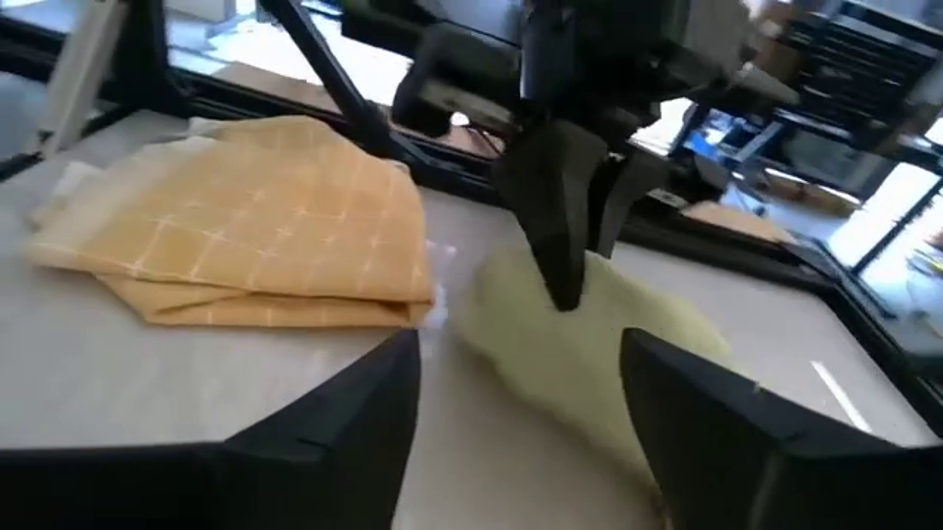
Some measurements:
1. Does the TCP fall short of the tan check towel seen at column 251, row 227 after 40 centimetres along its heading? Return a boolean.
false
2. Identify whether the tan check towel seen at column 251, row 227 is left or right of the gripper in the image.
left
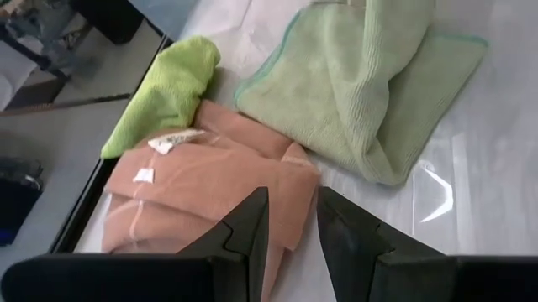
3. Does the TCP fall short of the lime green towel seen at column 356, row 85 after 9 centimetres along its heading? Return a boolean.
true
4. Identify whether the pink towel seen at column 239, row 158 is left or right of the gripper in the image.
left
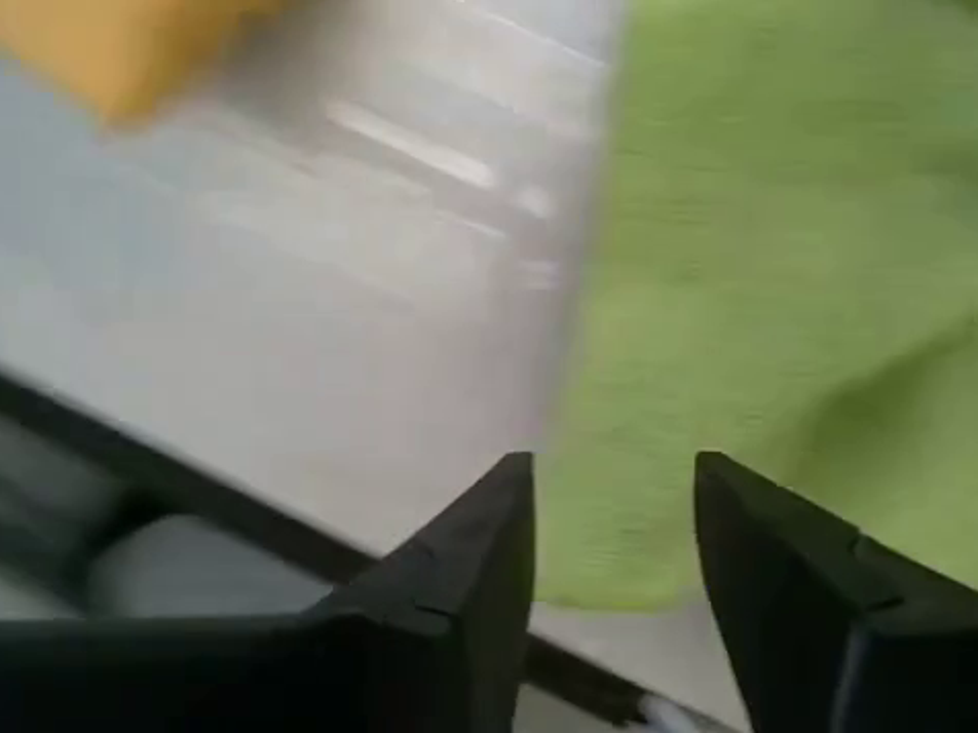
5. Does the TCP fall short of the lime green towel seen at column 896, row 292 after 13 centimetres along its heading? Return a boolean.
false
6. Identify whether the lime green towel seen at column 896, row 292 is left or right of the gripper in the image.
right
